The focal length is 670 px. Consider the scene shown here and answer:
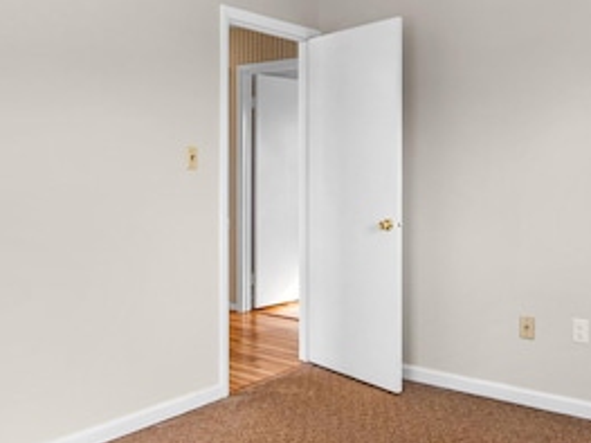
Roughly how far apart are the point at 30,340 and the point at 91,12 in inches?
56.7

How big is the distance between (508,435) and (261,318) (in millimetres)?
2702

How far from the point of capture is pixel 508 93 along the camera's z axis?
11.7ft

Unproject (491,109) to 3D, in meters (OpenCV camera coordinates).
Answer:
(1.06, -0.62, 3.63)

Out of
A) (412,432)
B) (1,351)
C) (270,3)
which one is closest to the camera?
(1,351)

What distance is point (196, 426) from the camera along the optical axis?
3314 millimetres

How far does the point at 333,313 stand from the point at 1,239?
209 centimetres

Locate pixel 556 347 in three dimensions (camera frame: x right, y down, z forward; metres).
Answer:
(1.33, 0.63, 3.51)

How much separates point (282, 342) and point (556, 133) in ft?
7.84

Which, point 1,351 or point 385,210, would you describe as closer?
point 1,351

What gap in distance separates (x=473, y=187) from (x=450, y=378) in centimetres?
109

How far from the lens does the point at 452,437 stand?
3190 millimetres

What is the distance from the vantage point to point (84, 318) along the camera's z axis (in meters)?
2.98

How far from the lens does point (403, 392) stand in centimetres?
383

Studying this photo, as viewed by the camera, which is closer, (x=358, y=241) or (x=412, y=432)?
(x=412, y=432)

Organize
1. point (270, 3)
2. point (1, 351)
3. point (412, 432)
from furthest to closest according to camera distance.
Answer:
1. point (270, 3)
2. point (412, 432)
3. point (1, 351)

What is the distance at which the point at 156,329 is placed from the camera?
3.32 metres

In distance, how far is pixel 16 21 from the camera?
2655mm

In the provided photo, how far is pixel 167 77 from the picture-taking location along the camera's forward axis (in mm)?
3283

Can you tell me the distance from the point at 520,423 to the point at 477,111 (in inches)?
63.7

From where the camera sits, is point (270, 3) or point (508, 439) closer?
point (508, 439)

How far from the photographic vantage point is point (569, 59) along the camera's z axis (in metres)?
3.35

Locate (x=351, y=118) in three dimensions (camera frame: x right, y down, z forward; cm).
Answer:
(33, -62, 391)
